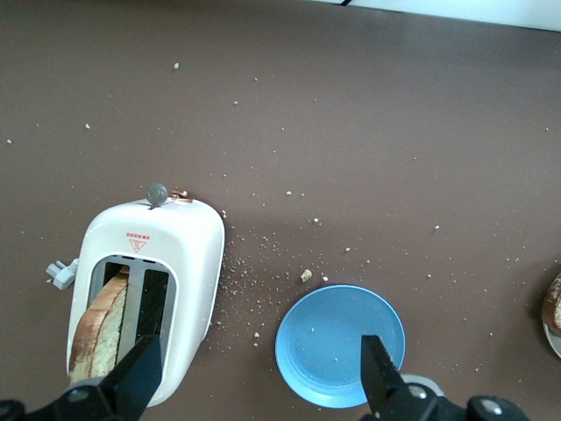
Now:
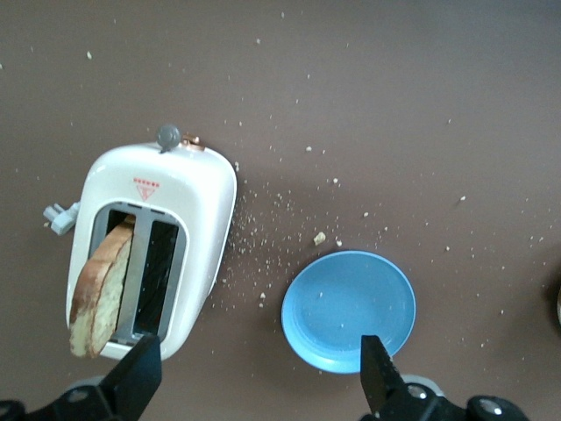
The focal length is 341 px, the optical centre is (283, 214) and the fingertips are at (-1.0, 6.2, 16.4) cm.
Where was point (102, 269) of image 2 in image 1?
[98, 317]
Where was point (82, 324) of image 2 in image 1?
[81, 371]
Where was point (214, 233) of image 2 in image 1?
[203, 278]
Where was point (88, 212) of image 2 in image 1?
[87, 266]
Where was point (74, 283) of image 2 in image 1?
[73, 333]
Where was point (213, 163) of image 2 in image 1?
[200, 213]
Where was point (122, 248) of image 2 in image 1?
[117, 297]
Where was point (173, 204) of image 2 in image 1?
[162, 254]
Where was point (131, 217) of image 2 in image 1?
[125, 268]
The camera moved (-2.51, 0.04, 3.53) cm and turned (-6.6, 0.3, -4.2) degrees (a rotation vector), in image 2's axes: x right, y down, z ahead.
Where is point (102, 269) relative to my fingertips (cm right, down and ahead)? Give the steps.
Match in image 1: (98, 317)
Lens distortion: small
Without the rotation = (98, 317) rotated by (6.6, -0.3, 4.2) degrees = (95, 262)
Parallax in x = 95 - 102 = -7 px, too small to triangulate
Depth: about 27.3 cm
Right of the camera: about -14.7 cm
Down from the camera: about 4.5 cm
From the fingertips = (right, down, depth) - fingertips = (-14.7, 4.5, 27.3) - (-1.0, 6.2, 16.4) = (-13.7, -1.7, 10.9) cm
Between the fingers? no
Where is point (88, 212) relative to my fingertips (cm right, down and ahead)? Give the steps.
Match in image 1: (87, 266)
Lens distortion: small
Without the rotation = (87, 266) rotated by (6.6, -0.3, 4.2) degrees = (84, 212)
Parallax in x = 84 - 88 = -4 px, too small to triangulate
Depth: about 31.3 cm
Right of the camera: about -18.1 cm
Down from the camera: about -0.1 cm
From the fingertips = (right, down, depth) - fingertips = (-18.1, -0.1, 31.3) - (-1.0, 6.2, 16.4) = (-17.1, -6.3, 14.9) cm
Between the fingers? no
